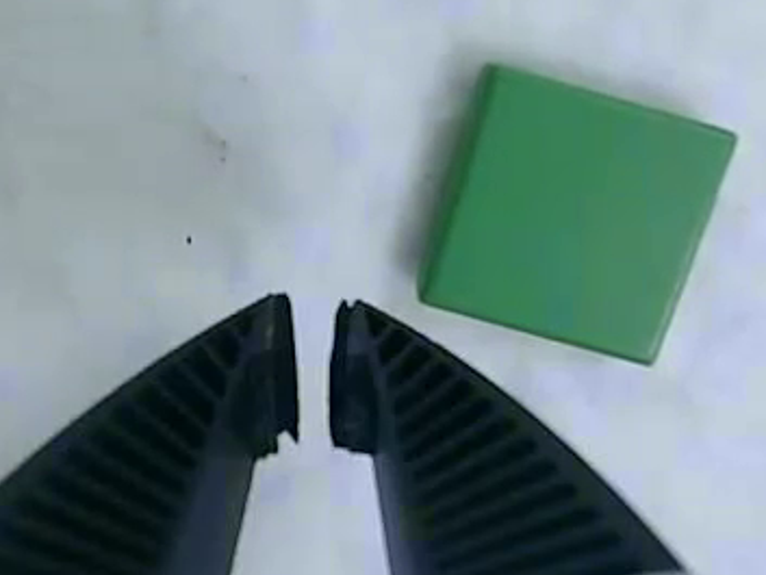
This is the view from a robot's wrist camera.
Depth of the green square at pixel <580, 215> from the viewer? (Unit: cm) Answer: That's 13.8 centimeters.
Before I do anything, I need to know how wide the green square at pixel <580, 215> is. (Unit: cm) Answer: Approximately 3.7 centimeters.
